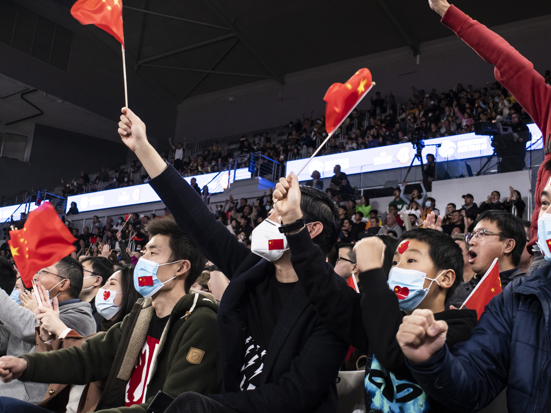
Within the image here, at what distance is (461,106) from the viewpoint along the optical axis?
16576mm

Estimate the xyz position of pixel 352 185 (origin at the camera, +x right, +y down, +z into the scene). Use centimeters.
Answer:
(154, -43, 1349)

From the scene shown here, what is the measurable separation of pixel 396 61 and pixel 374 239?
18.9 meters

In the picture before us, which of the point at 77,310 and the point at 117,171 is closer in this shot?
the point at 77,310

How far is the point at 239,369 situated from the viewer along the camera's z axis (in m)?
2.40

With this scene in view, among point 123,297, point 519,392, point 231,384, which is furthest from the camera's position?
point 123,297

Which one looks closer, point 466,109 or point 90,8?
point 90,8

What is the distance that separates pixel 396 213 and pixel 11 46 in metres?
14.2

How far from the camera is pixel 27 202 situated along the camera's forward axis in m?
21.5

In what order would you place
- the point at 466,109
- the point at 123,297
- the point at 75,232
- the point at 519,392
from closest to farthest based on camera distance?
the point at 519,392 < the point at 123,297 < the point at 466,109 < the point at 75,232

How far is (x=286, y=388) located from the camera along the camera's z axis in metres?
2.15

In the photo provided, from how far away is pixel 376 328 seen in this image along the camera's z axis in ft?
6.02

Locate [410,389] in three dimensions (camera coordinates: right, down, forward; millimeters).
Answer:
(402, 544, 2017)

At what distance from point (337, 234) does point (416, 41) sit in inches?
693

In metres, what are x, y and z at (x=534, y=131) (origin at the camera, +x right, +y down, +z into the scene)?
(3.87, -1.12, 9.99)

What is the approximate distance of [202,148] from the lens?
78.5ft

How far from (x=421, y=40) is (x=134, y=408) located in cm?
1850

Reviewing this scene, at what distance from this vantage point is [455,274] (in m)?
2.28

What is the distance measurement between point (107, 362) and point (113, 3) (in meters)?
1.92

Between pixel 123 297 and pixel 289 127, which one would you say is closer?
pixel 123 297

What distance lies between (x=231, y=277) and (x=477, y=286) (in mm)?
1019

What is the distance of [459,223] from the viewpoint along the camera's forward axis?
378 inches

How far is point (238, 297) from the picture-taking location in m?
2.39
